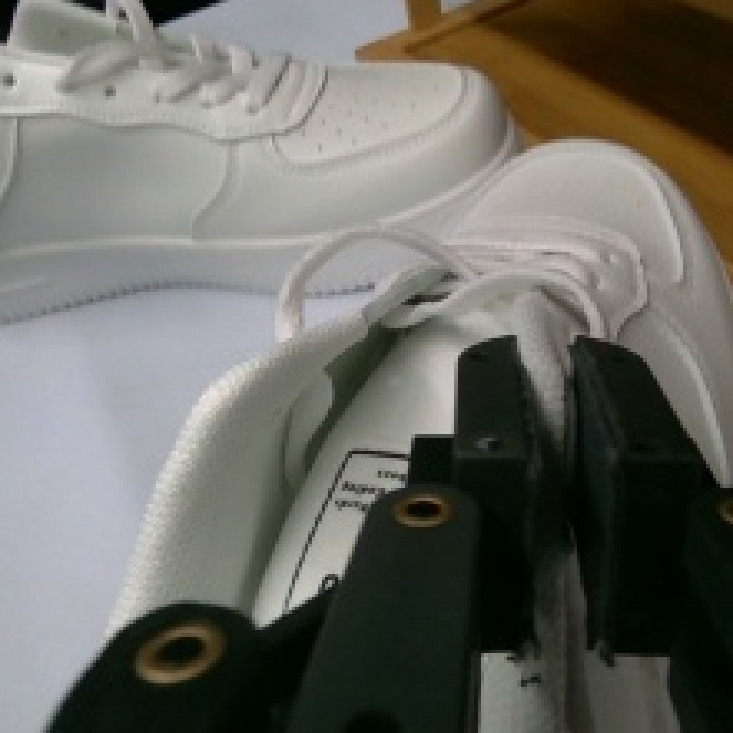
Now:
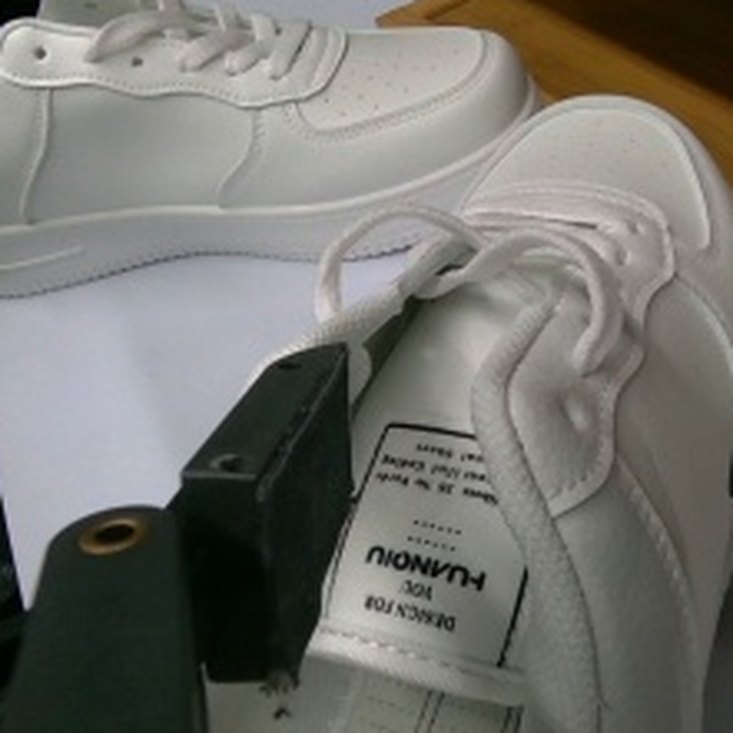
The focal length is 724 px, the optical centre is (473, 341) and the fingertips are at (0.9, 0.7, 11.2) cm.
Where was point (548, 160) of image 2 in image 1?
[525, 197]
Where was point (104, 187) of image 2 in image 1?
[72, 216]
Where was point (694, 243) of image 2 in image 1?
[667, 277]
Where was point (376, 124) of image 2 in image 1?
[354, 159]
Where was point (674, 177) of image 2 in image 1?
[649, 215]
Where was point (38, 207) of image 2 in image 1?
[2, 235]
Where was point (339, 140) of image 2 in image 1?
[316, 175]
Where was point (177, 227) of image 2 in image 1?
[147, 258]
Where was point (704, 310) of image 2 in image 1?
[676, 341]
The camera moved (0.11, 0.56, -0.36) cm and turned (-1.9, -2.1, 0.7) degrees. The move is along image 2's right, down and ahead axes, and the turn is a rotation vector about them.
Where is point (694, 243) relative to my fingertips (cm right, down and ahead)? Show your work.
Same point in image 1: (667, 277)
Lens distortion: small
With the camera's turn undone = (667, 277) rotated by (1.9, 2.1, -0.7) degrees = (696, 249)
Shift in y = 249 - 243 = 6 px, too small to triangulate
Estimated depth ~ 18.4 cm
Right of the camera = (x - centre x) * depth / focal length = (694 - 473) * 18.4 / 724 = 5.6 cm
Down from the camera = (y - centre y) * depth / focal length = (243 - 341) * 18.4 / 724 = -2.5 cm
Offset = (right, down, depth) - fingertips = (5.6, -2.5, 18.4) - (0.9, 0.7, 11.2) = (4.7, -3.2, 7.2) cm
Between the fingers? no
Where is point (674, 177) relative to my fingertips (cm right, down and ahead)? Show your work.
Same point in image 1: (649, 215)
Lens distortion: small, but the point shifts too little to triangulate reliably
Estimated depth ~ 20.1 cm
Right of the camera = (x - centre x) * depth / focal length = (674 - 473) * 20.1 / 724 = 5.6 cm
Down from the camera = (y - centre y) * depth / focal length = (177 - 341) * 20.1 / 724 = -4.6 cm
Offset = (right, down, depth) - fingertips = (5.6, -4.6, 20.1) - (0.9, 0.7, 11.2) = (4.7, -5.3, 8.9) cm
Between the fingers? no
